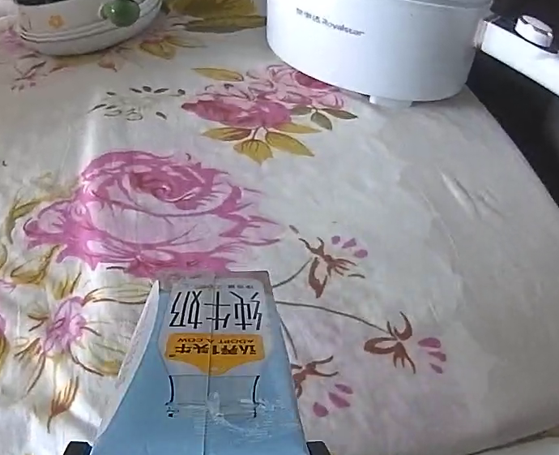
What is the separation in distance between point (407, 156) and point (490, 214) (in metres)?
0.08

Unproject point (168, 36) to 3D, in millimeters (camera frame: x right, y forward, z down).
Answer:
(-116, 529, -220)

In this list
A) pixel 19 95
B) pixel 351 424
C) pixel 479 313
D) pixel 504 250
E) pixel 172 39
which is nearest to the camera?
pixel 351 424

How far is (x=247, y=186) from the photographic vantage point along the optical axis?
1.182 feet

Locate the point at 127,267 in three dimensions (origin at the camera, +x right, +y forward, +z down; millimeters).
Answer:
(-94, 300, 24)

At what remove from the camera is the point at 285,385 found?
0.387 ft

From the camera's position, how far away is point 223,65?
488mm

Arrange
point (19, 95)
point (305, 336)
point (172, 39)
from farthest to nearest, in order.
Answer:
point (172, 39)
point (19, 95)
point (305, 336)

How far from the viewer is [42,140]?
396 millimetres

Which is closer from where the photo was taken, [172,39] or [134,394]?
[134,394]

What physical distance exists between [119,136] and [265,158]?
0.12 meters

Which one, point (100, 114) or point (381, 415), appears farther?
point (100, 114)

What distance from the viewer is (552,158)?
54.8 cm

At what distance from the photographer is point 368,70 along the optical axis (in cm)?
42.9

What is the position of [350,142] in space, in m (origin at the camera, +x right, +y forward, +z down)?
(0.060, 0.411, -0.072)

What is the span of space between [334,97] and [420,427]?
1.022 ft

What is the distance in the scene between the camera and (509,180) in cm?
40.5

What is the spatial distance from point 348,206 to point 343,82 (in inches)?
5.89

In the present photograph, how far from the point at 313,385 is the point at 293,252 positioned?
0.09 metres

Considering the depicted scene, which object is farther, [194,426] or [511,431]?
[511,431]

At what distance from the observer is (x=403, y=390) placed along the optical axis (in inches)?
10.13

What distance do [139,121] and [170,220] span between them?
12.7 cm

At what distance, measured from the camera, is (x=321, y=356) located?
26.8cm
